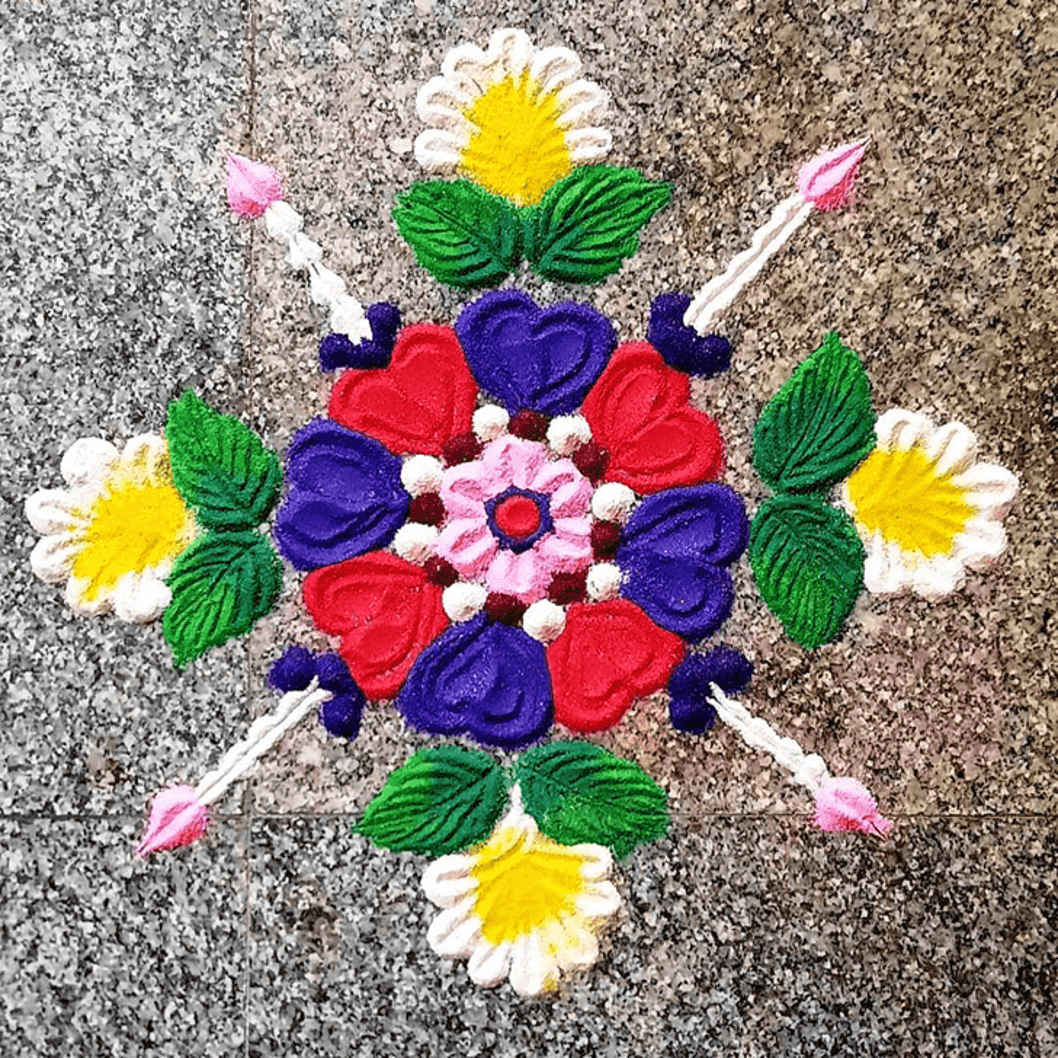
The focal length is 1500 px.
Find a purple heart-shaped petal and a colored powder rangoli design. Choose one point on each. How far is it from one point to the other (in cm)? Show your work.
Purple heart-shaped petal: pixel (535, 350), depth ≈ 90.2 cm
Colored powder rangoli design: pixel (521, 516), depth ≈ 89.3 cm
Offset in the image plane ≈ 10.0 cm
Depth offset = 90.2 − 89.3 = 0.9 cm
Total distance = √(offset in the image plane² + depth offset²) = √(10.0² + 0.9²) = 10.0 cm
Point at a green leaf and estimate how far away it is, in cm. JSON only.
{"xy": [816, 422], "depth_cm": 89.4}
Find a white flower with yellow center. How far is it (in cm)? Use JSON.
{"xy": [521, 906], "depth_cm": 86.9}
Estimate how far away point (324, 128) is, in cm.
92.7
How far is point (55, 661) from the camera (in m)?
0.896
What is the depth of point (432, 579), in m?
0.893
